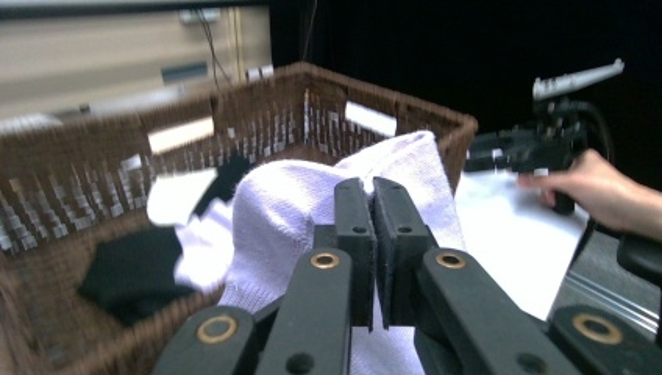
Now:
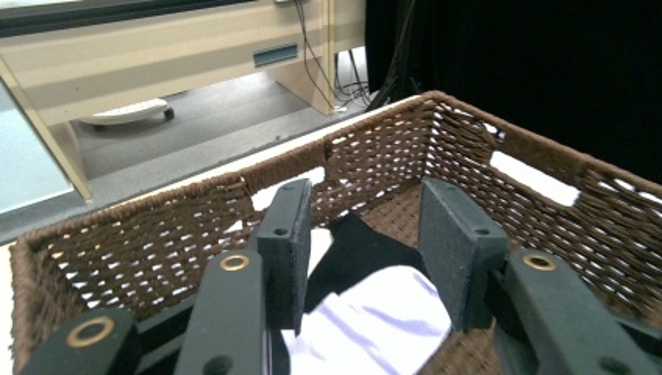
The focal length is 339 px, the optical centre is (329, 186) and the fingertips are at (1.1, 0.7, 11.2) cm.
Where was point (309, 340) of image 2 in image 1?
[198, 234]
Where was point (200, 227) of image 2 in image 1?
[101, 160]
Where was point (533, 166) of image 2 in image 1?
[369, 108]
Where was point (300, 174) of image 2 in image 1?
[190, 119]
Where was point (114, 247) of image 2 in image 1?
[19, 171]
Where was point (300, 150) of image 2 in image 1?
[188, 99]
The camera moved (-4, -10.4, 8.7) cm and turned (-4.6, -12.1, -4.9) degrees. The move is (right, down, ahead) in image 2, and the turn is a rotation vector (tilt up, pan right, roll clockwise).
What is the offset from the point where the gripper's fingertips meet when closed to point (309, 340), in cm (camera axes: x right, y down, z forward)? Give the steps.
Same point in image 1: (198, 234)
Lens distortion: small
Without the rotation = (198, 234) rotated by (4.6, 12.1, 4.9) degrees = (273, 197)
Disparity in y = 197 − 340 = -143 px
Pixels from centre = 197 − 186 = 11 px
Depth = (focal length × move down − pixels from centre × move ahead) / disparity = (339 × (-10.4) − 11 × 8.7) / (-143) = (-3525.6 − 95.7) / (-143) = -3621.3 / (-143) = 25.3 cm
Right of the camera = (x − centre x) × depth / focal length = (309 − 329) × 25.3 / 339 = -1.5 cm
Down from the camera = (y − centre y) × depth / focal length = (340 − 186) × 25.3 / 339 = 11.5 cm
From the fingertips = (right, down, depth) − fingertips = (-1.5, 11.5, 25.3) − (1.1, 0.7, 11.2) = (-2.6, 10.8, 14.1) cm
Would the fingertips close on that exact spot? no
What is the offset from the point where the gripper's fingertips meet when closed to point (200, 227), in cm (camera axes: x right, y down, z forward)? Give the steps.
Same point in image 1: (101, 160)
Lens distortion: small
Without the rotation = (101, 160) rotated by (4.6, 12.1, 4.9) degrees = (195, 122)
Disparity in y = 122 − 227 = -105 px
Pixels from centre = 122 − 186 = -64 px
Depth = (focal length × move down − pixels from centre × move ahead) / disparity = (339 × (-10.4) − (-64) × 8.7) / (-105) = (-3525.6 − (-556.8)) / (-105) = -2968.8 / (-105) = 28.3 cm
Right of the camera = (x − centre x) × depth / focal length = (200 − 329) × 28.3 / 339 = -10.8 cm
Down from the camera = (y − centre y) × depth / focal length = (227 − 186) × 28.3 / 339 = 3.4 cm
From the fingertips = (right, down, depth) − fingertips = (-10.8, 3.4, 28.3) − (1.1, 0.7, 11.2) = (-11.9, 2.7, 17.1) cm
Would the fingertips close on that exact spot? no
